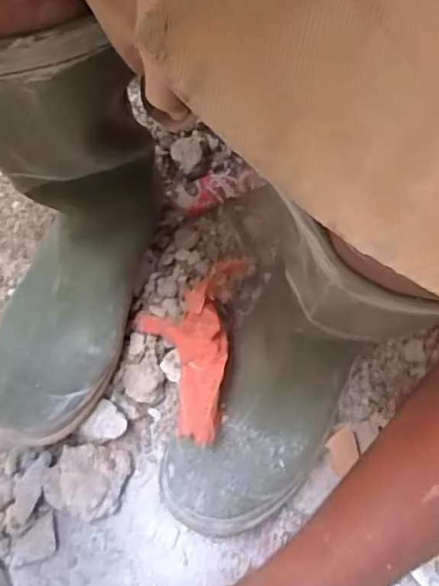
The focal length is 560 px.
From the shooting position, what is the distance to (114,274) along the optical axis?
465 millimetres

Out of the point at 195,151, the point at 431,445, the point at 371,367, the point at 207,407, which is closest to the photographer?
the point at 431,445

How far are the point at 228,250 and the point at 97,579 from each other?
0.282m

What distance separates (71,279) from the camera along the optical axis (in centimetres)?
45.6

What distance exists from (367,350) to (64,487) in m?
0.276

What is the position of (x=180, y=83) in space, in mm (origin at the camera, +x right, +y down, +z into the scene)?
(-6, -32, 81)

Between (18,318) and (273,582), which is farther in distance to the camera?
(18,318)

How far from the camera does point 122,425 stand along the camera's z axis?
0.481 m

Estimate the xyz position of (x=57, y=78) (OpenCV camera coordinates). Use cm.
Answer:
(-7.8, -10.3, 25.7)

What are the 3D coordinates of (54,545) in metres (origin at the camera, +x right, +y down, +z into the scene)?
(-0.125, 0.185, 0.466)

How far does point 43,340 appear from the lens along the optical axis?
455 mm

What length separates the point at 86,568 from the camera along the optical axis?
18.36 inches

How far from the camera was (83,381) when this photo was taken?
45.6 cm

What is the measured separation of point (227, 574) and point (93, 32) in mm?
400

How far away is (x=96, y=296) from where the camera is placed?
18.23 inches

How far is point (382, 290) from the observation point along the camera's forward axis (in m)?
0.204

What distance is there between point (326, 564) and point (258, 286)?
26.9 cm

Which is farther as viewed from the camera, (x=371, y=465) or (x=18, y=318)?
(x=18, y=318)

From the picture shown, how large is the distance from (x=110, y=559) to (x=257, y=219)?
1.014 feet

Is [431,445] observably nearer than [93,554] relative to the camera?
Yes

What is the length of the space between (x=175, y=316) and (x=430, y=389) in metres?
0.248

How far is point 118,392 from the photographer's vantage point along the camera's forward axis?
50.0 cm

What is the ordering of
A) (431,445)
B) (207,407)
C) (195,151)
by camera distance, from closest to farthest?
(431,445), (207,407), (195,151)
